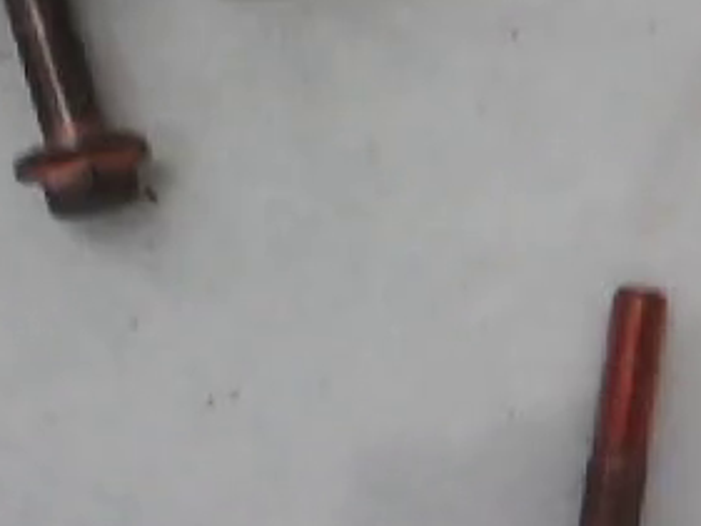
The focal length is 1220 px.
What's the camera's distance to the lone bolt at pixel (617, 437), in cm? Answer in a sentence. The camera is separated from the lone bolt at pixel (617, 437) by 17.8 cm.
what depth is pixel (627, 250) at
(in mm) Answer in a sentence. Pixel (627, 250) lies at roughly 199 mm from the camera.
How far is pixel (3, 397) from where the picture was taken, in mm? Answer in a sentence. In camera coordinates, pixel (3, 397) has a depth of 201 mm.
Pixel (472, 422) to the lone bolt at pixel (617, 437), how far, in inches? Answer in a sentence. As the crow flies, pixel (472, 422) to the lone bolt at pixel (617, 437) is 1.1 in.
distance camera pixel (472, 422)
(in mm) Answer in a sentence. From where the picture was taken, pixel (472, 422) is about 199 mm away.
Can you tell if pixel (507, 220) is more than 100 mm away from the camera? yes
